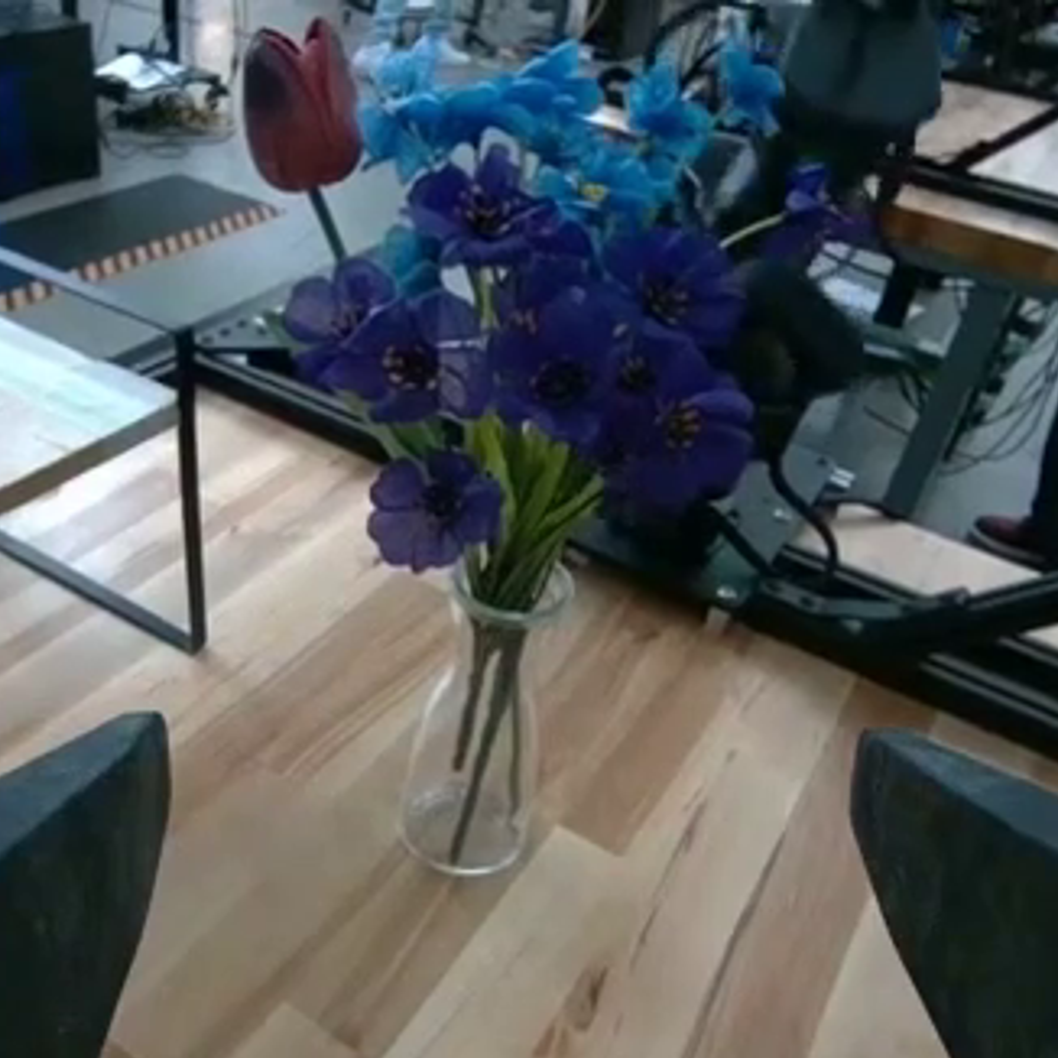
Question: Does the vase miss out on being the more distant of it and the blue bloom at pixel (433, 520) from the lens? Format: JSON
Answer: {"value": "no"}

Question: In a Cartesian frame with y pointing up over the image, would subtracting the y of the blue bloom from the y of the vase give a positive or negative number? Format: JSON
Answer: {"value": "negative"}

